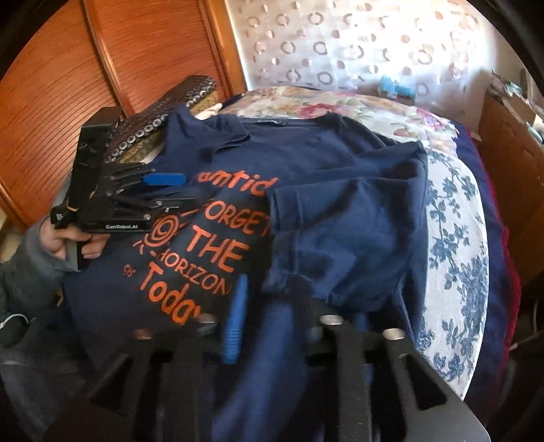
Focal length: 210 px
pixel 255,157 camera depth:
257 mm
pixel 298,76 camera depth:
1685 mm
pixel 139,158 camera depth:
337 mm
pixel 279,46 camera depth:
1488 mm
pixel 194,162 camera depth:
282 mm
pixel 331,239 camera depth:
149 mm
